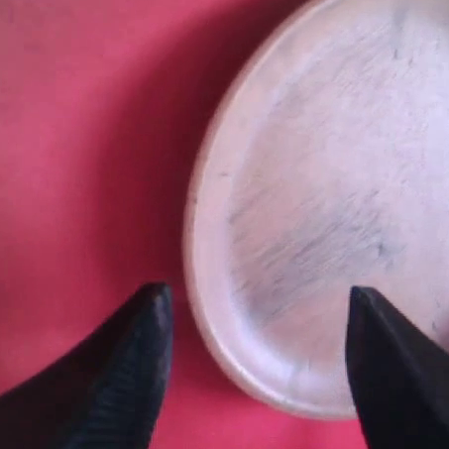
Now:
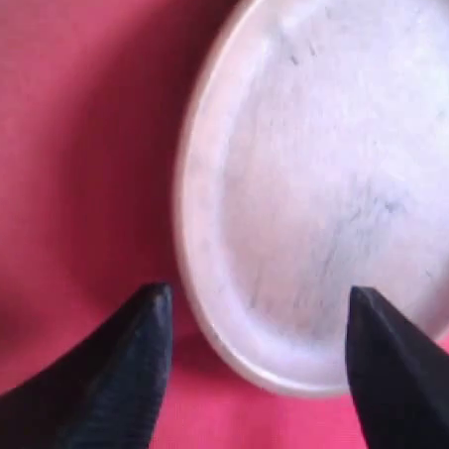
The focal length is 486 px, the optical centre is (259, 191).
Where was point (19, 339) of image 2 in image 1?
[120, 277]
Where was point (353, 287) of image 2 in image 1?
on the gripper
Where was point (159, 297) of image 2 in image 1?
on the gripper
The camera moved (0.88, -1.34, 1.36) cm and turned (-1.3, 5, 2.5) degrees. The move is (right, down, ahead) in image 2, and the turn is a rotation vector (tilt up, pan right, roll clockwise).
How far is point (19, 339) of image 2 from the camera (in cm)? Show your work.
In image 1: (120, 277)
Lens distortion: small
With the camera's turn undone = (120, 277) rotated by (1.3, -5, -2.5) degrees = (77, 275)
Parallax in y = 275 - 339 = -64 px
Pixels from centre = 275 - 191 = 84 px
Depth = (focal length * move down - pixels from centre * move ahead) / parallax = (486 * (-1.34) - 84 * 1.36) / (-64) = (-651.24 - 114.24) / (-64) = -765.48 / (-64) = 12.0 cm
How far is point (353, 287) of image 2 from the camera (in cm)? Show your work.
In image 1: it moves with the camera, so can't triangulate
Depth ~ 11.8 cm
